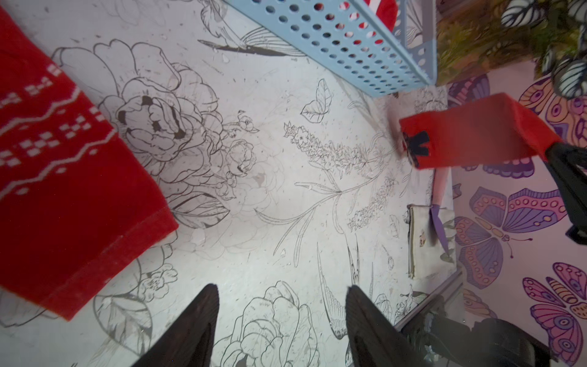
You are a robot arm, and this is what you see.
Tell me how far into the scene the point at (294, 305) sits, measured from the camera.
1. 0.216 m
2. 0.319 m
1
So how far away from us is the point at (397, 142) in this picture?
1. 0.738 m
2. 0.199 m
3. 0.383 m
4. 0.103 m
3
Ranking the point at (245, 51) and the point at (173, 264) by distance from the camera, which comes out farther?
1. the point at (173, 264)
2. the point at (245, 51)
2
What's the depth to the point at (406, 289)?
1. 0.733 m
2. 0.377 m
2
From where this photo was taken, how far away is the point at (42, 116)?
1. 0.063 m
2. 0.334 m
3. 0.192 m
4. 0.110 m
4
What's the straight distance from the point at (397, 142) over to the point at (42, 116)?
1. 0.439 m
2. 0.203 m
1
